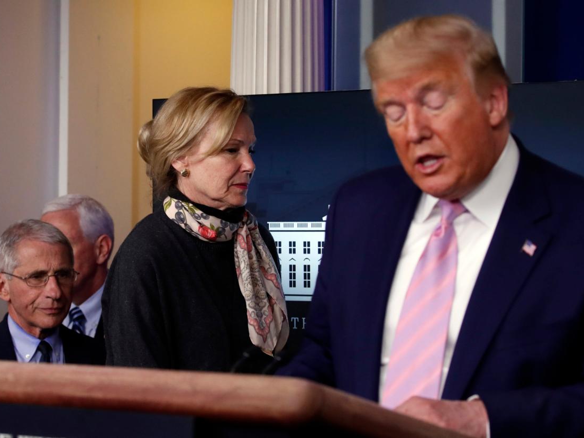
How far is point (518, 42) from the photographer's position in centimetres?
393

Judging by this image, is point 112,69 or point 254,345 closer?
point 254,345

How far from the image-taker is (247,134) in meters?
2.99

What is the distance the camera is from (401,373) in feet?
5.16

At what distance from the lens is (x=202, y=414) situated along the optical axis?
944mm

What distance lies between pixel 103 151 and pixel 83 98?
0.35 m

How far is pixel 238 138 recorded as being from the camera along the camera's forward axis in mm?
2956

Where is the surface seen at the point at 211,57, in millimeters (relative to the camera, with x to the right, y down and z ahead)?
(-521, -1040, 5550)

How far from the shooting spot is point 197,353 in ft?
8.82

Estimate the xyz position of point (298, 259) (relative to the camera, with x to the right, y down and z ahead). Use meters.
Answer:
(0.03, 0.19, 4.02)

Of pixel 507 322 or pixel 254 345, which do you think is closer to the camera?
pixel 507 322

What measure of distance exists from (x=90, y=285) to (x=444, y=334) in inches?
122

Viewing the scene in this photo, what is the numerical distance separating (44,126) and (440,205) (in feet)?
12.7

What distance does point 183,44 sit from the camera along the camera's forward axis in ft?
18.3

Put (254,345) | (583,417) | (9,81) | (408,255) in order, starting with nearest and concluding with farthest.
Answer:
(583,417) < (408,255) < (254,345) < (9,81)

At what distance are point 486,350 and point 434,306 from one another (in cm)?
13

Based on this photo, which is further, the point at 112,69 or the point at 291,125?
the point at 112,69

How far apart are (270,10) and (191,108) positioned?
1.79 meters

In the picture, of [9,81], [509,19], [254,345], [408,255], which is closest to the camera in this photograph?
[408,255]

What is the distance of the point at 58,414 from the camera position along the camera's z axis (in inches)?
40.9

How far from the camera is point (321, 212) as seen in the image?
403cm

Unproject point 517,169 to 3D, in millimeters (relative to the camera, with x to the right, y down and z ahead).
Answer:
(436, -97, 1662)

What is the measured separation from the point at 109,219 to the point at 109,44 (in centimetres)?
140
